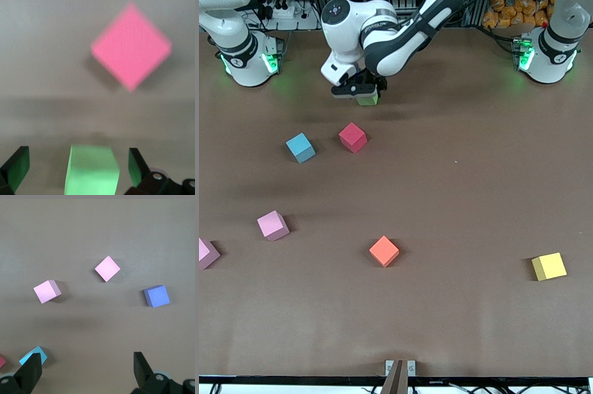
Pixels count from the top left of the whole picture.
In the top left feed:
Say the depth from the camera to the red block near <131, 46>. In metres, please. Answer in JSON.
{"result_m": 0.165}
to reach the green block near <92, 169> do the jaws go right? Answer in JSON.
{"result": true}
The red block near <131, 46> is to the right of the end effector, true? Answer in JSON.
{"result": true}
